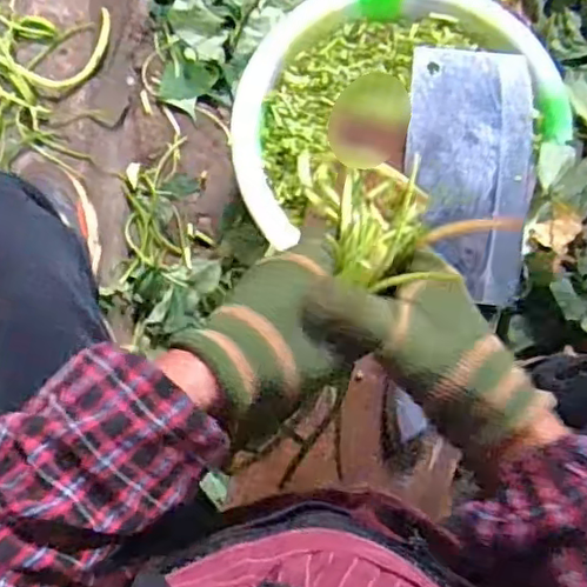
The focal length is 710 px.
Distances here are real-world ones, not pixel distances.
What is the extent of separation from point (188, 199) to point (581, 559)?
60.6 cm

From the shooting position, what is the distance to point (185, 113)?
830 millimetres

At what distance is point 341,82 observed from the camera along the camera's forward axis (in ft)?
2.439

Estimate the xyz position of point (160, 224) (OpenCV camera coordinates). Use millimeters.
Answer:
(-152, -79, 815)

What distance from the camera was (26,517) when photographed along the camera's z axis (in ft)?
0.897

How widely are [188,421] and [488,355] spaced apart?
140 millimetres

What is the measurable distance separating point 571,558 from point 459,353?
10.1 centimetres

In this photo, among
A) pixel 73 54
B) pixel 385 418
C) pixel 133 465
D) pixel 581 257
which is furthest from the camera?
pixel 73 54

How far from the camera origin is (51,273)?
0.366m

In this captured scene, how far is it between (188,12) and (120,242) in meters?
0.278

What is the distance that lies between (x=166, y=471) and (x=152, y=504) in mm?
17

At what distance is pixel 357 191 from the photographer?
382 millimetres

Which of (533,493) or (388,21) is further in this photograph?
(388,21)

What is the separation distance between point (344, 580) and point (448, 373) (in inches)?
4.07

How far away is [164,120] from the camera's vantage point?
0.827m

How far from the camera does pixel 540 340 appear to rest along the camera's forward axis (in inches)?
29.61

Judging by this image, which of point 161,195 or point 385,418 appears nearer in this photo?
point 385,418

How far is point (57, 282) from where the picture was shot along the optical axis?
368 mm

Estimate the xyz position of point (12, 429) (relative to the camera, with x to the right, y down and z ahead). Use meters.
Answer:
(-0.118, 0.057, 0.293)

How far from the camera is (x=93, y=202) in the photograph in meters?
0.784

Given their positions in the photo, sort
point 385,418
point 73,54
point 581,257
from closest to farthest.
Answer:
point 385,418, point 581,257, point 73,54

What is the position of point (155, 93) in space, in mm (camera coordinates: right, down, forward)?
(-159, -229, 827)

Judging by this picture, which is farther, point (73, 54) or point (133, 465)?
point (73, 54)
